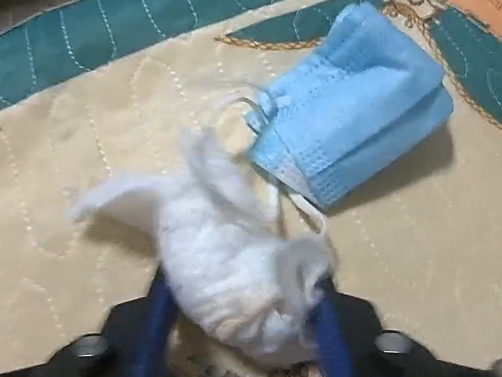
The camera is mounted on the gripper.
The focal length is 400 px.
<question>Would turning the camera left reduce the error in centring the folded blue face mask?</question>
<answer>no</answer>
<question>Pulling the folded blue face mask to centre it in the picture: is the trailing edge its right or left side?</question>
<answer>right</answer>
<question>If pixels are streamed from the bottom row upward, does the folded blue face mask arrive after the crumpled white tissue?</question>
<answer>yes</answer>
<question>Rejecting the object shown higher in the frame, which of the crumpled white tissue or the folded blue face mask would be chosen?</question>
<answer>the crumpled white tissue</answer>
